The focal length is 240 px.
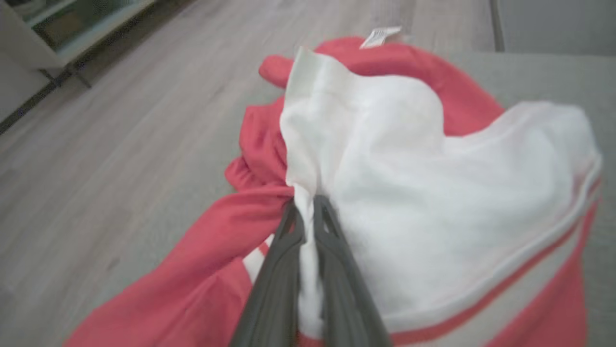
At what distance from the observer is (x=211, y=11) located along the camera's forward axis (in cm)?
158.4

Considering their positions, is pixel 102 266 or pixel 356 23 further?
pixel 356 23

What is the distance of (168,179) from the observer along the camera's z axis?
2.425 feet

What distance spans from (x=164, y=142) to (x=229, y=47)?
2.191ft

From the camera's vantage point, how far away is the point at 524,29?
491mm

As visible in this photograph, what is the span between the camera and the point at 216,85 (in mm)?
1005

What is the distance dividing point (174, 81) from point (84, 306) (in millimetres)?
971

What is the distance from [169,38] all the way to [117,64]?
349 mm

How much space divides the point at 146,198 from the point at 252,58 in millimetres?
765

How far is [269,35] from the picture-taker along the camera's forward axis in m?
1.188

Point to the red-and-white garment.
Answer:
(408, 192)

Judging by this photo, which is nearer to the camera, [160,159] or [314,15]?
[160,159]

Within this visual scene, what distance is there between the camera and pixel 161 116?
3.115 ft

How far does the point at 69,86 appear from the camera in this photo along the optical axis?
4.426ft

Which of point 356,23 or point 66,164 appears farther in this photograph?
point 356,23

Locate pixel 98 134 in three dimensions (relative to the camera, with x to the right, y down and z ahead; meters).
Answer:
(-0.895, -0.212, 0.970)

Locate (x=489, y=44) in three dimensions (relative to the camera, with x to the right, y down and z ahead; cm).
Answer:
(65.7, -50.8, 82.3)

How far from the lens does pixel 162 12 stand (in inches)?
70.06
